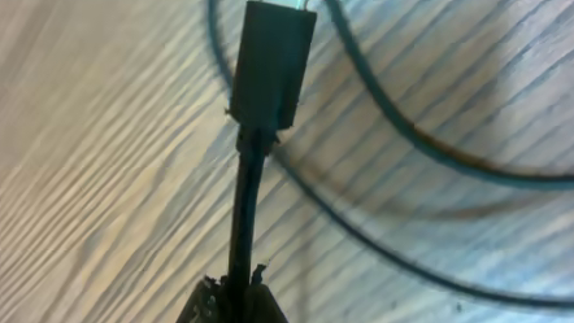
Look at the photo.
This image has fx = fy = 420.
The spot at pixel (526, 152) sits 6.5 inches from the camera.
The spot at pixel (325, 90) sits 6.8 inches from the camera.
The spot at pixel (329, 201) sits 7.3 inches from the camera.
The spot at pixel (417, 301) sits 7.5 inches from the camera.
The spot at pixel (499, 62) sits 6.2 inches from the camera.
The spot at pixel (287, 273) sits 7.9 inches from the camera.
